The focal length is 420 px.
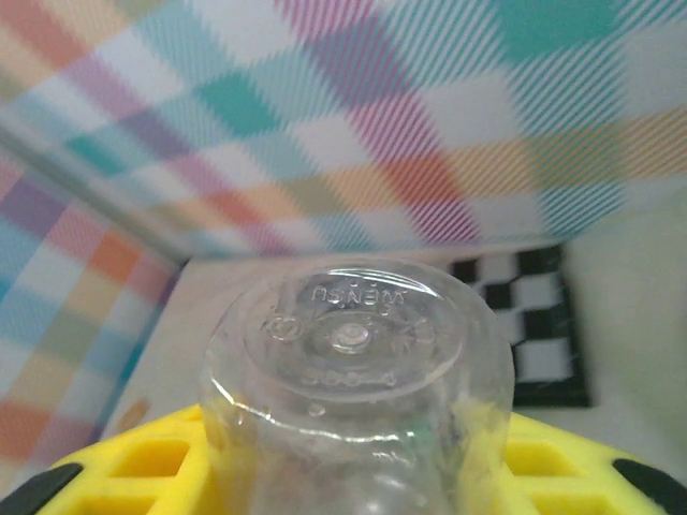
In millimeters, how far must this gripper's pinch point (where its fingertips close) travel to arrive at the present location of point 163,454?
38

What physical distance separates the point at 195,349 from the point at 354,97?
0.55 m

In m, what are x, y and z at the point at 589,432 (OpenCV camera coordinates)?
(0.250, 0.173, 0.415)

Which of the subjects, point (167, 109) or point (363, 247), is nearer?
point (167, 109)

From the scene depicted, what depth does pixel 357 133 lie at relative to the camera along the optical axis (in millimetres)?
502

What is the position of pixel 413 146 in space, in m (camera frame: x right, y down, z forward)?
(0.089, -0.133, 0.496)

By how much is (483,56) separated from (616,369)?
0.34 m

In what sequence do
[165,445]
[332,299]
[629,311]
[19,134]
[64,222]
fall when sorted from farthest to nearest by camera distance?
[64,222] > [19,134] > [629,311] > [332,299] > [165,445]

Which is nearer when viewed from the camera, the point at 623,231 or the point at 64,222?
the point at 623,231

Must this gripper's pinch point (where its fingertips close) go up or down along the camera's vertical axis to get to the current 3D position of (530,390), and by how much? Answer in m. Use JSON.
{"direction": "down", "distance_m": 0.098}

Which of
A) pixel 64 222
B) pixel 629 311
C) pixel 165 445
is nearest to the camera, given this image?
pixel 165 445

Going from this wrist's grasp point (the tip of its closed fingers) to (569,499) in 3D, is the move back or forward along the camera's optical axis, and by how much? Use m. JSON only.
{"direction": "back", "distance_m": 0.036}

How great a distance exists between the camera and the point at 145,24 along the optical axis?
44.7cm

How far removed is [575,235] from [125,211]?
0.82m

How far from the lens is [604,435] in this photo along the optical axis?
40.9cm

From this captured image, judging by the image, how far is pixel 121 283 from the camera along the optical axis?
0.89 meters

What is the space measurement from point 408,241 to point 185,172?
0.38m

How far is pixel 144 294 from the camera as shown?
92.7 centimetres

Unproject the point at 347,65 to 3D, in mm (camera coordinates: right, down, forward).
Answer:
(9, -196, 425)

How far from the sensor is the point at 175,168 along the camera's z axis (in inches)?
26.65

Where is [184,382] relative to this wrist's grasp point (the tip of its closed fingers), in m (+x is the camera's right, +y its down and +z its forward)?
(-0.275, 0.184, 0.652)

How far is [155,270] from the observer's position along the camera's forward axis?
0.95 metres

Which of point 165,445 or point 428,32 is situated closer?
point 165,445

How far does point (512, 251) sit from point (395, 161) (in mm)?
183

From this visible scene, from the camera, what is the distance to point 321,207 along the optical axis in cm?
66.0

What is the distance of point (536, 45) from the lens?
1.171ft

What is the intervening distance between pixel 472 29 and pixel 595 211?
0.915ft
